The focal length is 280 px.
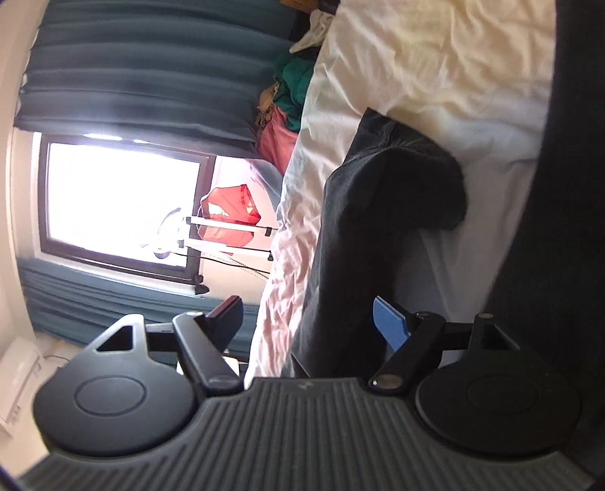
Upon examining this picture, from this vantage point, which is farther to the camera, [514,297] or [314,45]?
[314,45]

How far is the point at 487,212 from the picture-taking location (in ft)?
0.559

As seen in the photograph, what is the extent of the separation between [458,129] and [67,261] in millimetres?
2451

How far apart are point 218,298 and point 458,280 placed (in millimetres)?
1884

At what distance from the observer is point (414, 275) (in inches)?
8.92

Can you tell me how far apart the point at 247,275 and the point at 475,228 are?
178.4 centimetres

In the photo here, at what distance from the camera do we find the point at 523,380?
4.6 centimetres

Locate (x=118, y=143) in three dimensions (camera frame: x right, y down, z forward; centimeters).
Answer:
(-121.4, -58.6, 143.3)

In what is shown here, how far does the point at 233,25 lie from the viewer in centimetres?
122.6

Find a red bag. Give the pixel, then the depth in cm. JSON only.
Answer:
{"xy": [231, 215], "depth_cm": 136.8}

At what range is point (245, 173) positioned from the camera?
4.822ft

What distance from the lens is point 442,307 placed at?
0.195 meters

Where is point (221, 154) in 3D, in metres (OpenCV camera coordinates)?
(-0.428, -0.401, 1.310)

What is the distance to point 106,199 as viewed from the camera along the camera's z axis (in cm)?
160.3

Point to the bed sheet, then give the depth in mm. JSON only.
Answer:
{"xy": [435, 68], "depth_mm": 252}

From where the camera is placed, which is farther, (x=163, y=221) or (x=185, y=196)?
(x=185, y=196)

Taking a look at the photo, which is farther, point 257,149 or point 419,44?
point 257,149

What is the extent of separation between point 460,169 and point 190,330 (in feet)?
0.713

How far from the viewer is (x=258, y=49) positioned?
134.3cm
